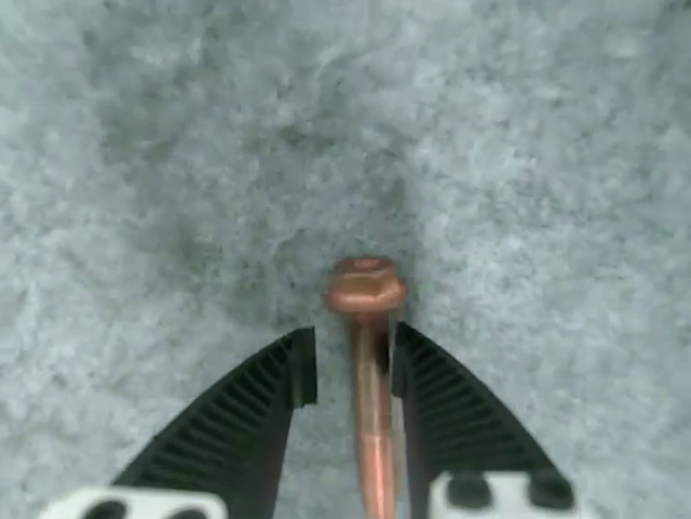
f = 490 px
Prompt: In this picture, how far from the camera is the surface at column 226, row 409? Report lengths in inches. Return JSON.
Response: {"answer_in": 3.8}

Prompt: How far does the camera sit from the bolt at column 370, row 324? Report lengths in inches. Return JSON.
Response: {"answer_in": 4.6}

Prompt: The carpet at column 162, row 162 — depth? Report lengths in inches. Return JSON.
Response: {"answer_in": 4.9}

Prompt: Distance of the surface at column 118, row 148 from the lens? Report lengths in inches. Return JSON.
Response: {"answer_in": 4.9}

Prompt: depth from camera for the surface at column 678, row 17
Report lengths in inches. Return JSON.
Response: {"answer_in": 4.4}

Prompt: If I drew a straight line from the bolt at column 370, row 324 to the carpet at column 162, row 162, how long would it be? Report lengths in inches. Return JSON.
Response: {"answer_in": 2.6}

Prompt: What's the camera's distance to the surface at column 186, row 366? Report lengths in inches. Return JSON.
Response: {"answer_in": 5.4}

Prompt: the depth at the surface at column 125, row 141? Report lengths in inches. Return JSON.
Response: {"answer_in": 4.8}

